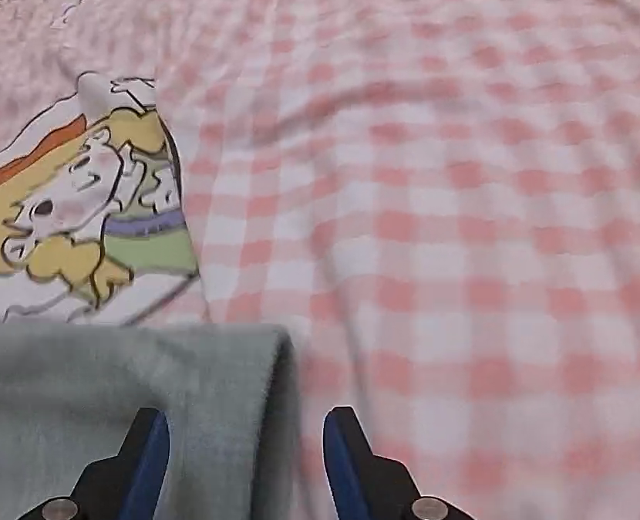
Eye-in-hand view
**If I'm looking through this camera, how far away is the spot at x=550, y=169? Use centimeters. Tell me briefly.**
The distance from the camera to the spot at x=550, y=169 is 22.1 cm.

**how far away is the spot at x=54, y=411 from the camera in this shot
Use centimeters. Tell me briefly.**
The range from the camera to the spot at x=54, y=411 is 16.3 cm.

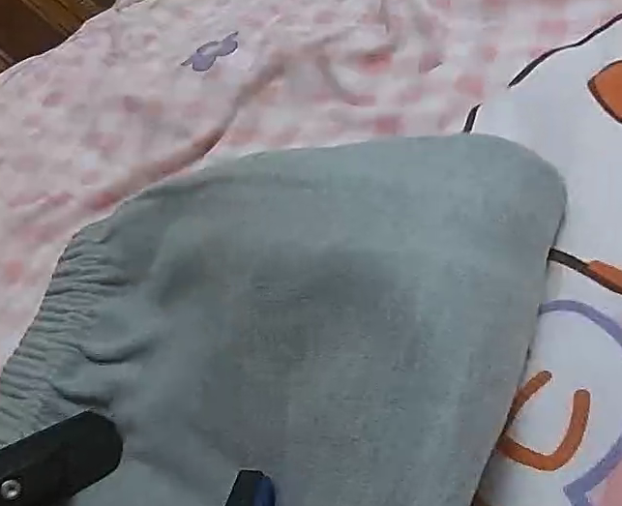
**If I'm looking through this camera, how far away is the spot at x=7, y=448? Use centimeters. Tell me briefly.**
The distance from the camera to the spot at x=7, y=448 is 13.4 cm.

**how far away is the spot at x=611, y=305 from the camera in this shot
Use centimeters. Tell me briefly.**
The range from the camera to the spot at x=611, y=305 is 13.7 cm.

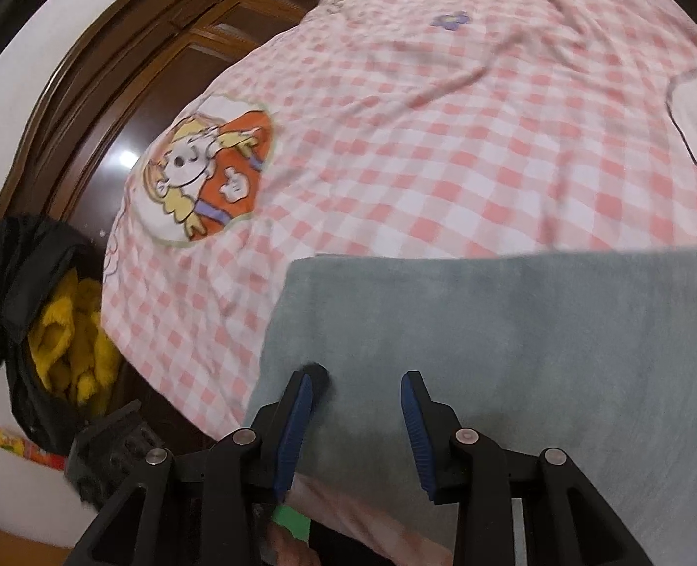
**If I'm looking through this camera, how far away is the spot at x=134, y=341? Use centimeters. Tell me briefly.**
The distance from the camera to the spot at x=134, y=341 is 33.7 cm.

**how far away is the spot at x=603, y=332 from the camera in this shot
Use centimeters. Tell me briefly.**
The range from the camera to the spot at x=603, y=332 is 9.6 cm.

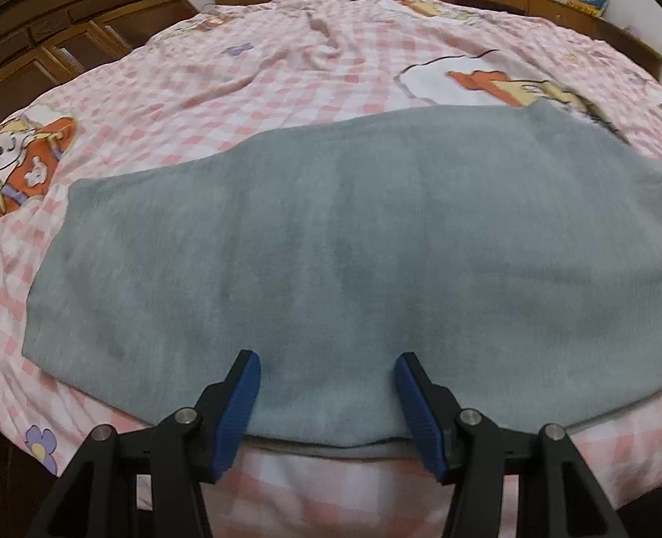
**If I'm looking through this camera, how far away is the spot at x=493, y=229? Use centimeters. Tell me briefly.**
The distance from the camera to the spot at x=493, y=229 is 12.4 cm.

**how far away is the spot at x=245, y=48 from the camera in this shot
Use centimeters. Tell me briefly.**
The range from the camera to the spot at x=245, y=48 is 35.8 cm.

